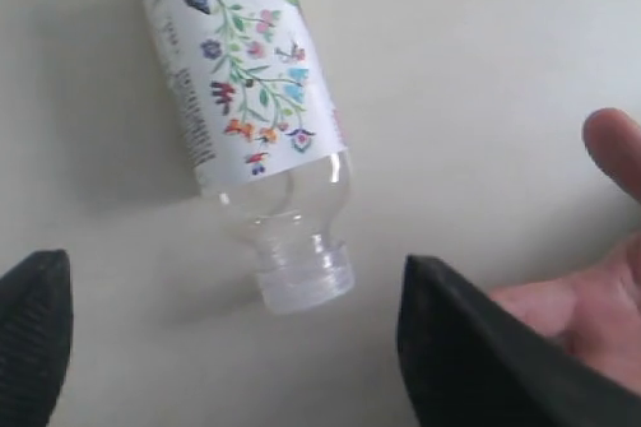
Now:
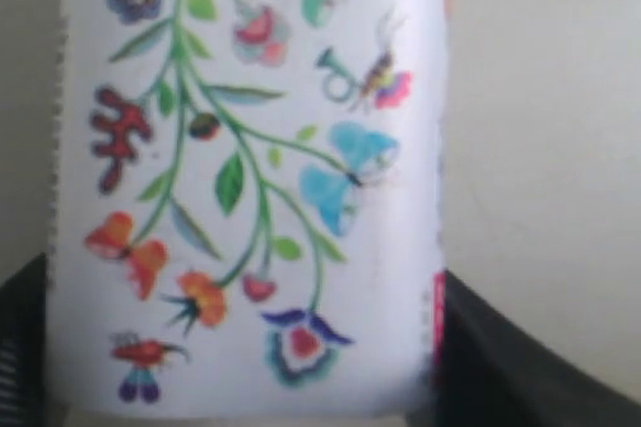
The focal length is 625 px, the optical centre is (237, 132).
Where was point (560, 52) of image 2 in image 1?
[378, 75]
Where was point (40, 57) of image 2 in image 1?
[138, 77]
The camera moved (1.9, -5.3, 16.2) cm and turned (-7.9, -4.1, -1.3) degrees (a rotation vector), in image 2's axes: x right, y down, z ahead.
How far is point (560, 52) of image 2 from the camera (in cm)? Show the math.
Same point in image 1: (378, 75)
Lens distortion: small
With the camera's turn undone = (378, 75) rotated by (7.9, 4.1, 1.3) degrees = (432, -12)
Shift in x = 432 − 560 = -128 px
Pixels from centre = 432 − 237 = 195 px
Depth = (focal length × move right − pixels from centre × move ahead) ÷ shift = (625 × 1.9 − 195 × 16.2) ÷ (-128) = (1187.5 − 3159) ÷ (-128) = -1971.5 ÷ (-128) = 15.4 cm
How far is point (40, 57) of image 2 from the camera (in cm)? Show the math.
Same point in image 1: (138, 77)
Lens distortion: small
With the camera's turn undone = (138, 77) rotated by (7.9, 4.1, 1.3) degrees = (184, -12)
Shift in x = 184 − 40 = 144 px
Pixels from centre = 184 − 237 = -53 px
Depth = (focal length × move right − pixels from centre × move ahead) ÷ shift = (625 × 1.9 − (-53) × 16.2) ÷ 144 = (1187.5 − (-858.6)) ÷ 144 = 2046.1 ÷ 144 = 14.2 cm
